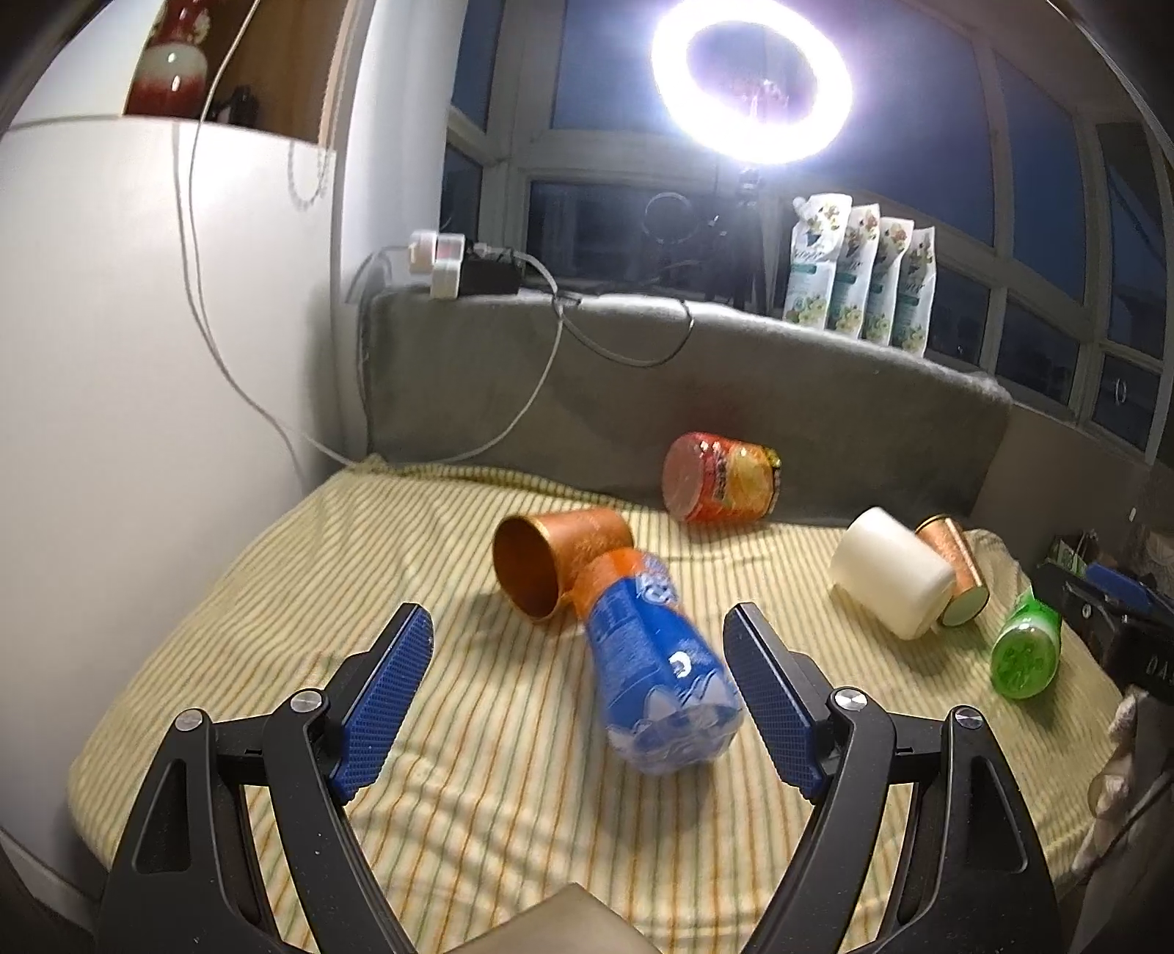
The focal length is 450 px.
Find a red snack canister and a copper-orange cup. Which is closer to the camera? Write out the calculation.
Red snack canister: pixel (715, 478), depth ≈ 38.7 cm
Copper-orange cup: pixel (569, 541), depth ≈ 28.2 cm
Compare the depths: 28.2 < 38.7
Closer: copper-orange cup
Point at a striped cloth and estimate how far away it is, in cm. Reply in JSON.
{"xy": [503, 796], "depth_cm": 17.9}
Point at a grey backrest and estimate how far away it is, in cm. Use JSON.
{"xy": [866, 425], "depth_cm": 44.3}
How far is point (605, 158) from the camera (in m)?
0.96
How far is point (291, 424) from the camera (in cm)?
43.0
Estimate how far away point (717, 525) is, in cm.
42.5
